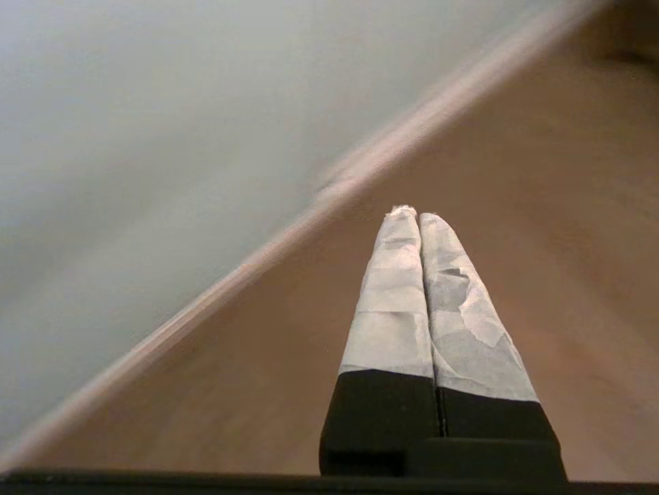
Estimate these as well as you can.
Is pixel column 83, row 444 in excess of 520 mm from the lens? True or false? True
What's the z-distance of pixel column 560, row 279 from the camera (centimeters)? 97.4 cm
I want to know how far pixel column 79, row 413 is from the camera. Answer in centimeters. 73.8 cm
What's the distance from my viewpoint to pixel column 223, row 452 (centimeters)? 78.5 cm
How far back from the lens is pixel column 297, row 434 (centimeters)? 80.7 cm
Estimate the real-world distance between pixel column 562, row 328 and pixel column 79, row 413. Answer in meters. 0.927 m
